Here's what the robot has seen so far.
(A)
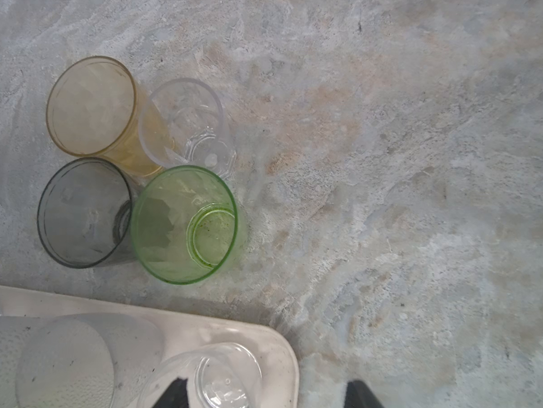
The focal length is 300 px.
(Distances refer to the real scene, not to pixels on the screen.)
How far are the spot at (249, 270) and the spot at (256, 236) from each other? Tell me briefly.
~0.028 metres
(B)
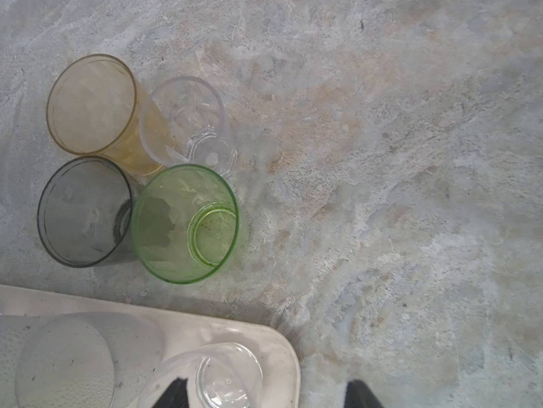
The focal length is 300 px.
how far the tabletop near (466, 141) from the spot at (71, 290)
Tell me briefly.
Looks like 0.377 metres.
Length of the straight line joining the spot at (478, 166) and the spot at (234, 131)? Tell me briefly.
Somewhere around 0.211 metres.
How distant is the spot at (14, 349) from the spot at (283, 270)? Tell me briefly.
Roughly 0.205 metres in a straight line.
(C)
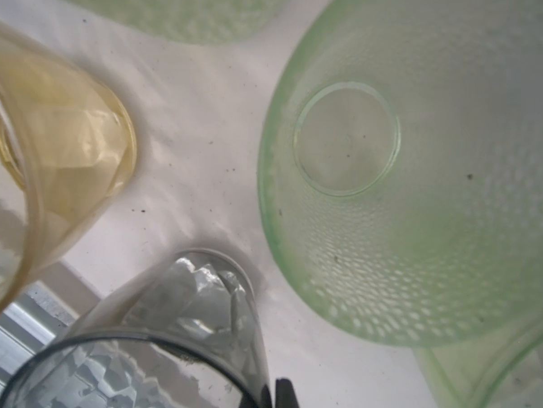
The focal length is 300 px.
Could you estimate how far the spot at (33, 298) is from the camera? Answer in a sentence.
It's roughly 0.153 metres from the lens.
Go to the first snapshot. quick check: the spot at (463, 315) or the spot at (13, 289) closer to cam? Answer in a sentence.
That would be the spot at (463, 315).
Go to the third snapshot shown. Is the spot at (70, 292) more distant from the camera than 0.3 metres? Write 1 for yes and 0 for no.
0
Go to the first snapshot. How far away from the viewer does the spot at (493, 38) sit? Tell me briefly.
Somewhere near 0.274 metres.
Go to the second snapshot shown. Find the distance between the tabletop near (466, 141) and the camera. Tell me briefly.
Maybe 0.258 metres.
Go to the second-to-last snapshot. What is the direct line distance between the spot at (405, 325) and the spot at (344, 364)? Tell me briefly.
Around 0.056 metres.
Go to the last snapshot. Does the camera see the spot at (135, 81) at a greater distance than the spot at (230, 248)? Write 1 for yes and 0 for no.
0
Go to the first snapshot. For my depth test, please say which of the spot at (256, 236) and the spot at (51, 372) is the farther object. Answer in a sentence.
The spot at (256, 236), it's more distant.
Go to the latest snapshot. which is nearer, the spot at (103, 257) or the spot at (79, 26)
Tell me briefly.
The spot at (79, 26).
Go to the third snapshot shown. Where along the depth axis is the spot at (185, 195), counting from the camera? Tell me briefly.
Roughly 0.138 metres.
